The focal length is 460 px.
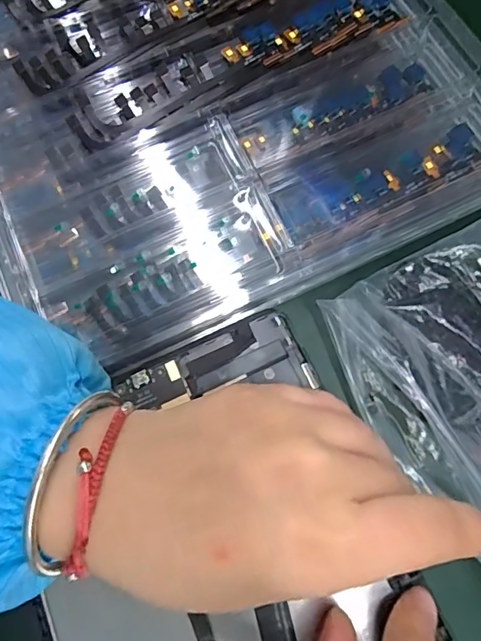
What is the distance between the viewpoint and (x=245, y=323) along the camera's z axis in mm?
227

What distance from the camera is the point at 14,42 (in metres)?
0.225

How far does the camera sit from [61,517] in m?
0.164

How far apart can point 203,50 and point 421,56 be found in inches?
4.62

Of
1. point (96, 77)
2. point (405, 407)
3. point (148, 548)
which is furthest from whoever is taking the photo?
point (405, 407)

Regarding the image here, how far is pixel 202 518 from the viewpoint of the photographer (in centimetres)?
15.9

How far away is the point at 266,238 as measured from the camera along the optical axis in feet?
0.748

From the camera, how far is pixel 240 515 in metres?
0.159

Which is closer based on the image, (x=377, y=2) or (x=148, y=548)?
(x=148, y=548)

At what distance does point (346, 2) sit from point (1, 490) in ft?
0.899

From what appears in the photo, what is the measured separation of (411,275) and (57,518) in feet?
0.649

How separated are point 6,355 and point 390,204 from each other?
19.4 centimetres

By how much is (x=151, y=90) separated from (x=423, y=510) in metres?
0.212

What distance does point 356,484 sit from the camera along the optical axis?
16.9 cm

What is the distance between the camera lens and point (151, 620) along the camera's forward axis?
0.704 ft

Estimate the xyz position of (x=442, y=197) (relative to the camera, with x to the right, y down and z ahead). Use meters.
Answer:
(0.101, -0.065, 0.244)

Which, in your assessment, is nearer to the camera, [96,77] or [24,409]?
[24,409]

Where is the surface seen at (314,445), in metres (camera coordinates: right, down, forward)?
(0.023, 0.039, 0.171)

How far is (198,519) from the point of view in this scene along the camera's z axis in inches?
6.25

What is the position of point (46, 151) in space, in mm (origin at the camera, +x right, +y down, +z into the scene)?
(-106, -92, 227)

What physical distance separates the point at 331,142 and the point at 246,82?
5.4 cm

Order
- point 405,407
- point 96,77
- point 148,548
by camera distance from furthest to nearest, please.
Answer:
1. point 405,407
2. point 96,77
3. point 148,548

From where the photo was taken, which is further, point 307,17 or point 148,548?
point 307,17
